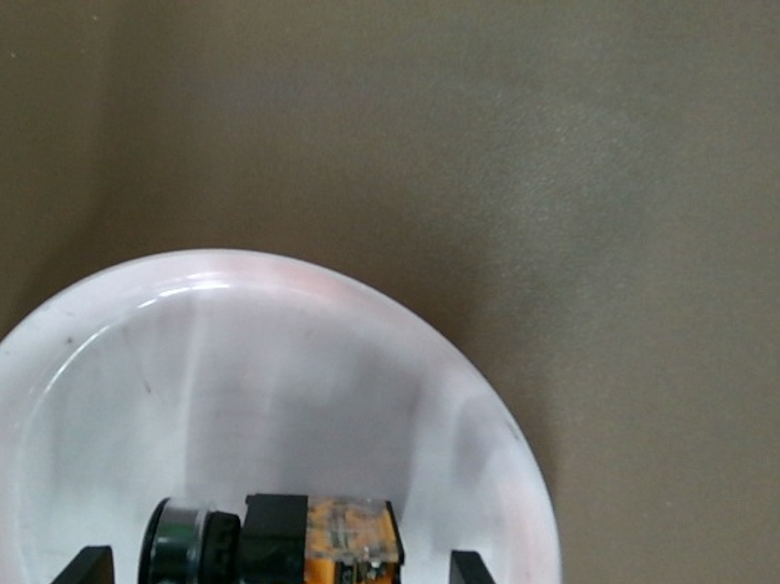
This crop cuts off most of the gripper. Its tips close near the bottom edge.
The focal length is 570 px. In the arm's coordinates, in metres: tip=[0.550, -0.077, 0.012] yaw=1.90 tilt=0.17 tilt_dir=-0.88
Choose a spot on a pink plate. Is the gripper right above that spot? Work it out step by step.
Pink plate: pixel (220, 367)
Where the gripper would land: (287, 564)
Gap right in the image ≈ -0.022 m
Gap up in the image ≈ 0.054 m
Image right, in the arm's axes = (cos(yaw), sin(yaw)) = (cos(1.90), sin(1.90)) = (-0.323, 0.946)
Image up, in the arm's axes = (-sin(yaw), cos(yaw)) = (-0.946, -0.323)
Move = gap right × image right + gap up × image up = -0.022 × (-0.323, 0.946) + 0.054 × (-0.946, -0.323) = (-0.044, -0.038) m
New position = tip + move = (0.550, -0.077) + (-0.044, -0.038) = (0.506, -0.115) m
Length of the move = √((-0.044)² + (-0.038)²) = 0.058 m
Lined up (within 0.02 m)? 0.058 ≥ 0.02, so no
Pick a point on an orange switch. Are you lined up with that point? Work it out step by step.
Orange switch: pixel (319, 580)
Where the gripper would land: (287, 564)
Gap right in the image ≈ 0.012 m
Gap up in the image ≈ 0.007 m (measured in the arm's xy plane; from this camera angle, the point appears below the landing spot)
Image right, in the arm's axes = (cos(yaw), sin(yaw)) = (cos(1.90), sin(1.90)) = (-0.323, 0.946)
Image up, in the arm's axes = (-sin(yaw), cos(yaw)) = (-0.946, -0.323)
Move = gap right × image right + gap up × image up = 0.012 × (-0.323, 0.946) + 0.007 × (-0.946, -0.323) = (-0.010, 0.009) m
New position = tip + move = (0.550, -0.077) + (-0.010, 0.009) = (0.540, -0.068) m
Length of the move = √((-0.010)² + 0.009²) = 0.013 m
Lined up (within 0.02 m)? 0.013 < 0.02, so yes
